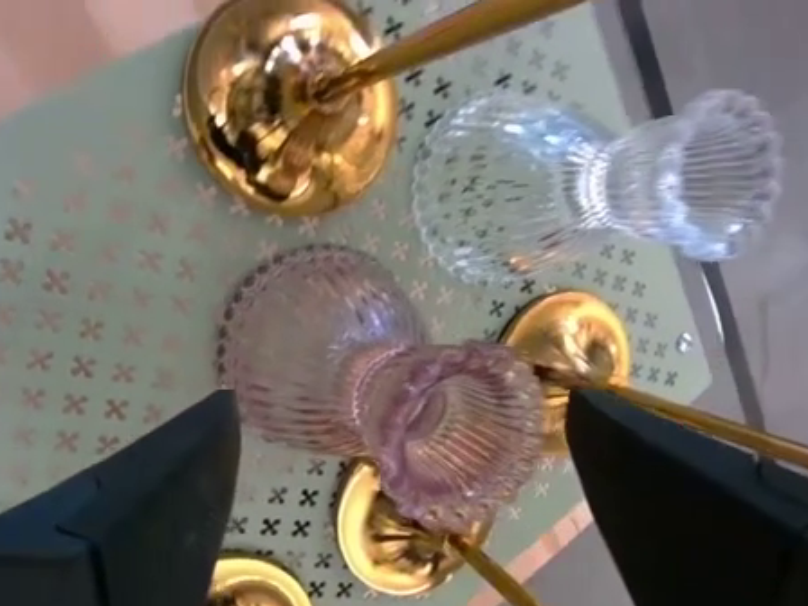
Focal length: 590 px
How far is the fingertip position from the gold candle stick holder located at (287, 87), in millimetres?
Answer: approx. 99 millimetres
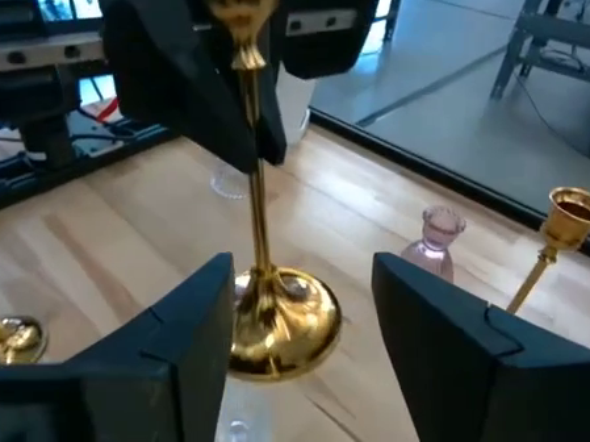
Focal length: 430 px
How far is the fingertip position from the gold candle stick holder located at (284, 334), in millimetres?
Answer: approx. 43 millimetres
